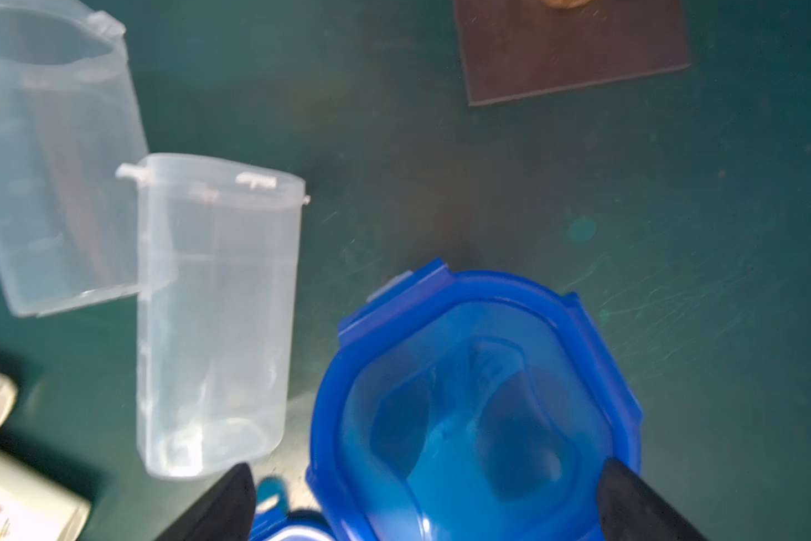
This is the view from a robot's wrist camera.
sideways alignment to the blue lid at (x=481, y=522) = Right: 16 millimetres.
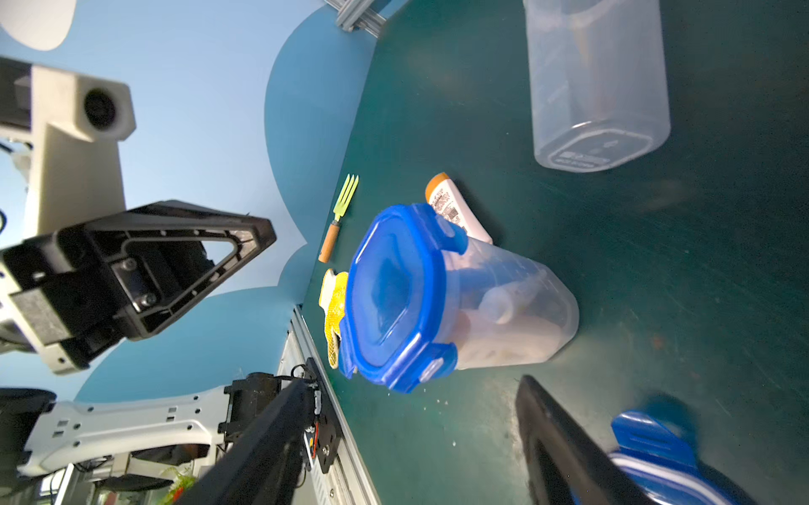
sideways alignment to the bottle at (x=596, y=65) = Right: 111 millimetres.
